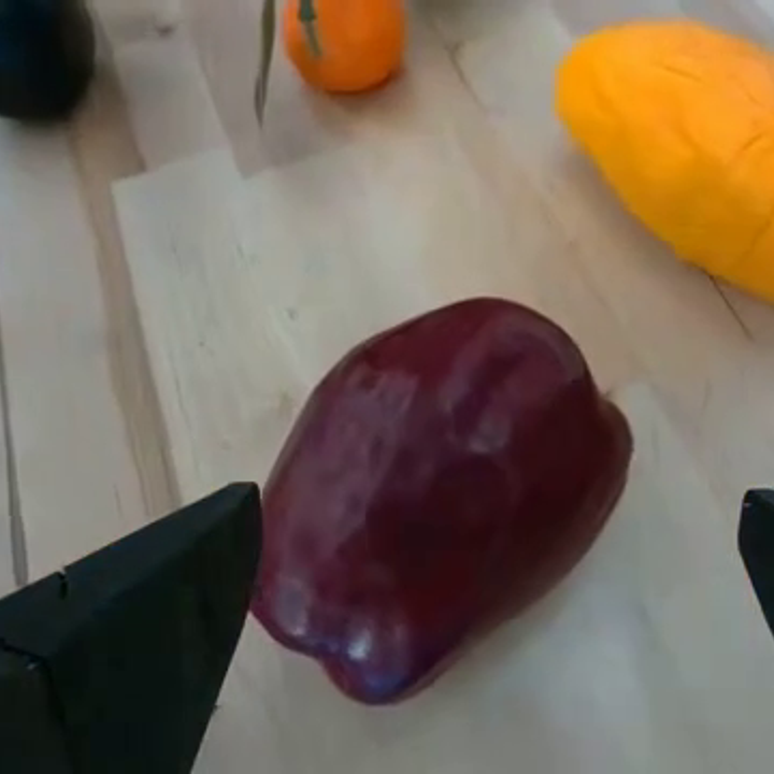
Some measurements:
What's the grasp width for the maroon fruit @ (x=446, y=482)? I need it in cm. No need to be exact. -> Somewhere near 8 cm.
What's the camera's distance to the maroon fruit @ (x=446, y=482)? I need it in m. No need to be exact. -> 0.13 m or so.
